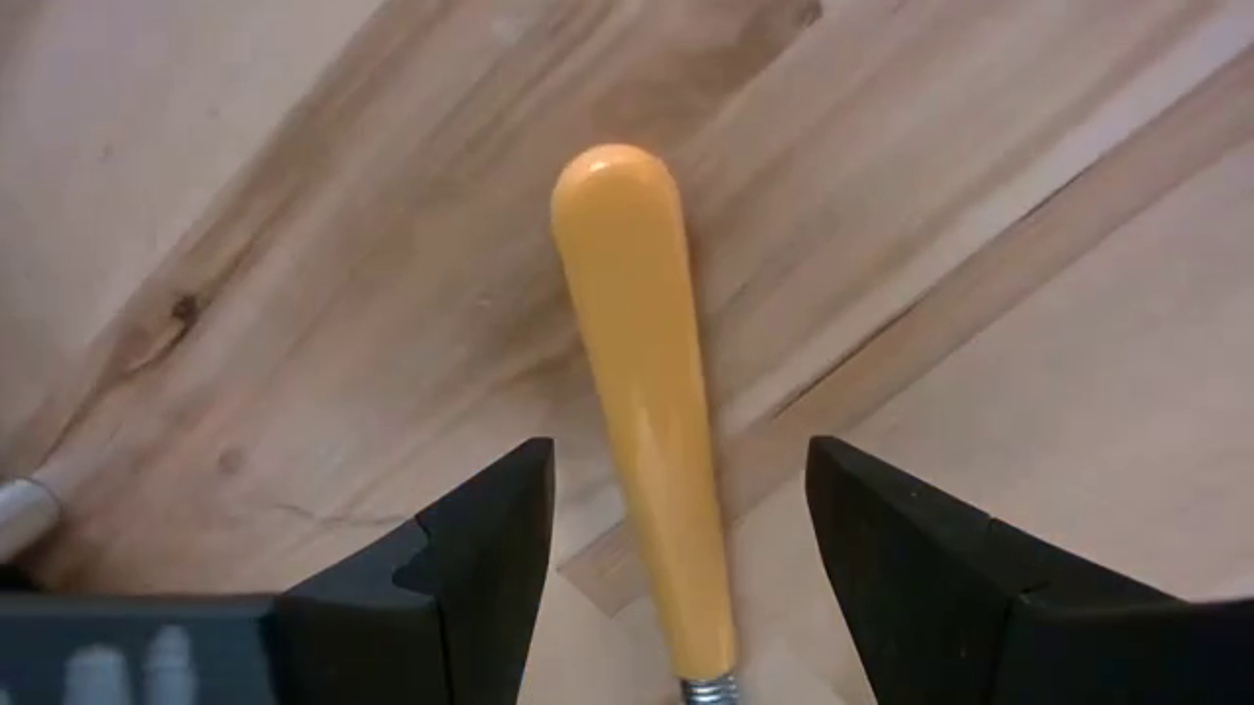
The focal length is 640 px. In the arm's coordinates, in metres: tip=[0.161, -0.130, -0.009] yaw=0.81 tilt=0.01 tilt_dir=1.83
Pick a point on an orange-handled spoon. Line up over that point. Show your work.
Orange-handled spoon: at (643, 373)
Spot straight below the gripper: (686, 448)
Offset right in the image ≈ -0.009 m
Offset up in the image ≈ 0.015 m
Image right, in the arm's axes = (cos(yaw), sin(yaw)) = (cos(0.81), sin(0.81)) = (0.689, 0.724)
Image up, in the arm's axes = (-sin(yaw), cos(yaw)) = (-0.724, 0.689)
Move = offset right × image right + offset up × image up = -0.009 × (0.689, 0.724) + 0.015 × (-0.724, 0.689) = (-0.017, 0.004) m
Target = tip + move = (0.161, -0.130) + (-0.017, 0.004) = (0.144, -0.126) m
Distance to move = √((-0.017)² + 0.004²) = 0.017 m
Lined up already (within 0.02 m)? 0.017 < 0.02, so yes
